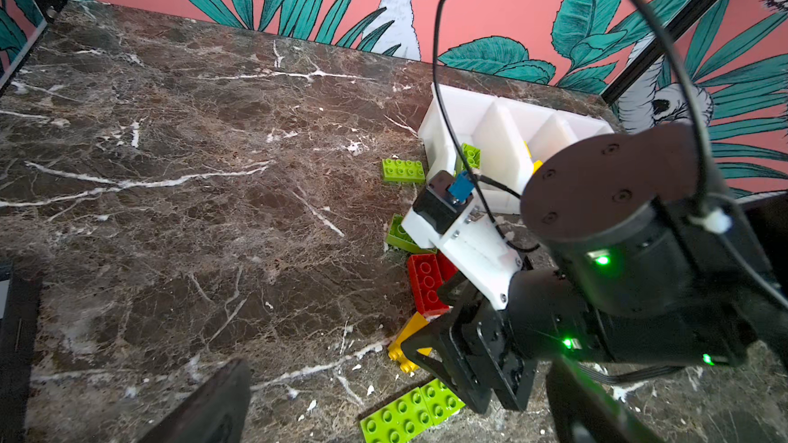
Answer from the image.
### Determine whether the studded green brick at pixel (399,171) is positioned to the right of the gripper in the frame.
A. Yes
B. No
A. Yes

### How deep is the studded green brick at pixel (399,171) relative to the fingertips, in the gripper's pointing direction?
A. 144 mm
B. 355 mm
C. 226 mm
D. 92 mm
B. 355 mm

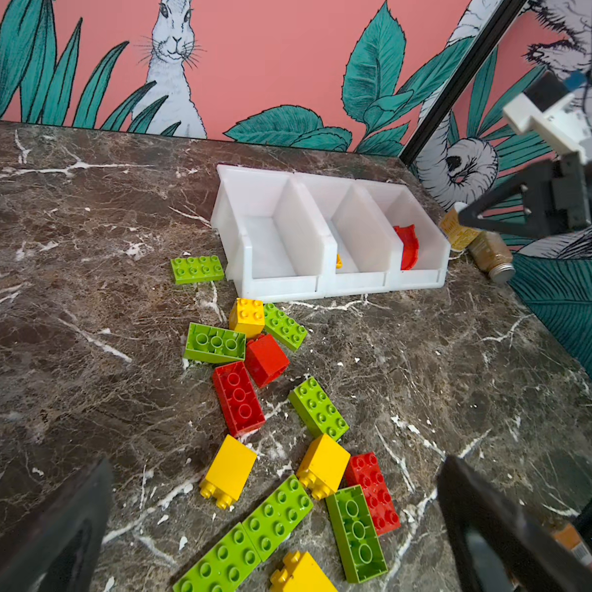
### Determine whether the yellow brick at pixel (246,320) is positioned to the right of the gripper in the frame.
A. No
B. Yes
A. No

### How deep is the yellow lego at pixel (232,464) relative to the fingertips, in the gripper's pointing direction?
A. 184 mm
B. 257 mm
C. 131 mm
C. 131 mm

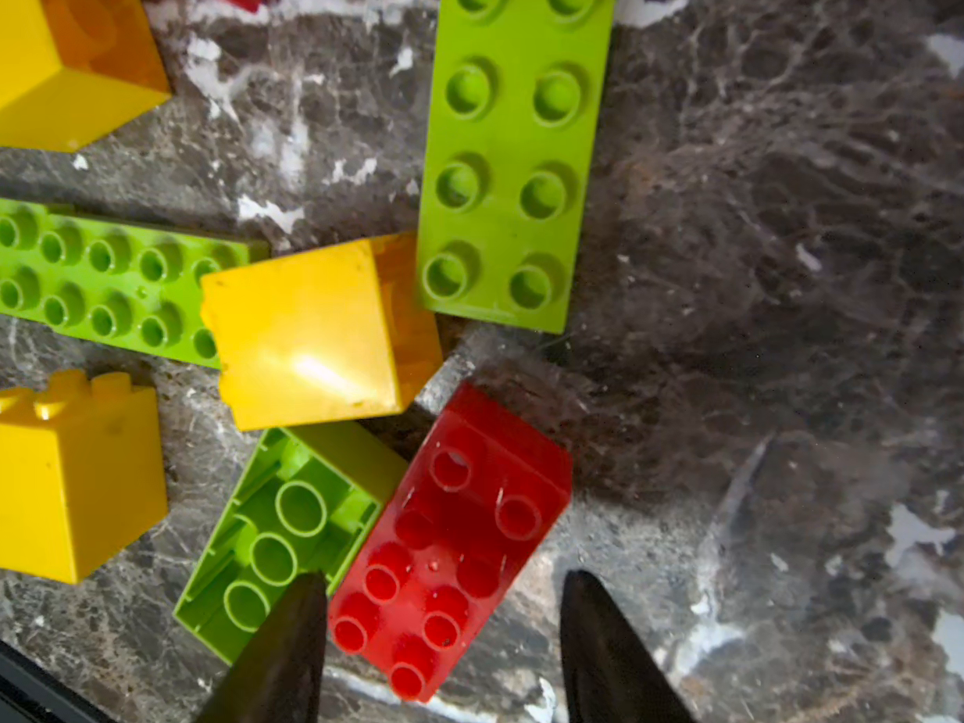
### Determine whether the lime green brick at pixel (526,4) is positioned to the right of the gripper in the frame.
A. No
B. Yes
B. Yes

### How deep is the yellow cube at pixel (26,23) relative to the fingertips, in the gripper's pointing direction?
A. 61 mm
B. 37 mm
A. 61 mm

